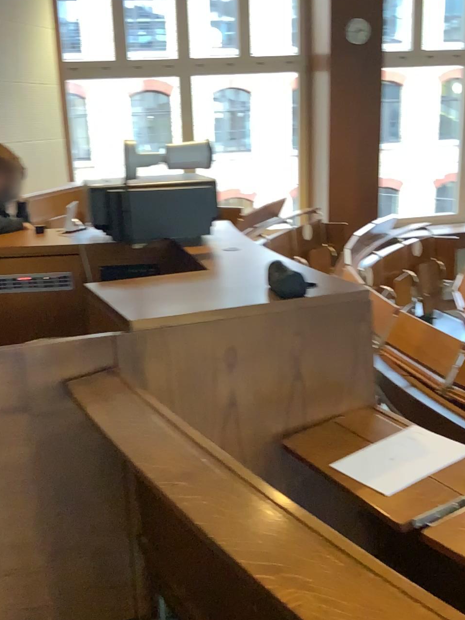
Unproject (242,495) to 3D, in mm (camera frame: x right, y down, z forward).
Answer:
(17, 303, 1249)

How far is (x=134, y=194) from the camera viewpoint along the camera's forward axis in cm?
315

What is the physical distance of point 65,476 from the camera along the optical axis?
6.52ft

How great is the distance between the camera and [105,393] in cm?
174

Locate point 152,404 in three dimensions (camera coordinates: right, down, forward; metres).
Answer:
(-0.18, 0.21, 1.67)

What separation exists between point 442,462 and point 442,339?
53.3 inches

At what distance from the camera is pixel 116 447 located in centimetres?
150

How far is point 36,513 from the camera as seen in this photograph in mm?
1974

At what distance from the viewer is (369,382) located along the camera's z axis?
234 cm

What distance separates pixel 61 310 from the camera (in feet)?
10.8

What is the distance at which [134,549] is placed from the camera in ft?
6.92

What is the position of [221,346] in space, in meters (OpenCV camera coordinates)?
(-0.03, 0.10, 2.07)

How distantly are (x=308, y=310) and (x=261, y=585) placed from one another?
1191mm

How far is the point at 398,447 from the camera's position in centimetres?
200

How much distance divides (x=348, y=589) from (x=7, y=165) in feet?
11.0

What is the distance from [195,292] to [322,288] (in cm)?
37
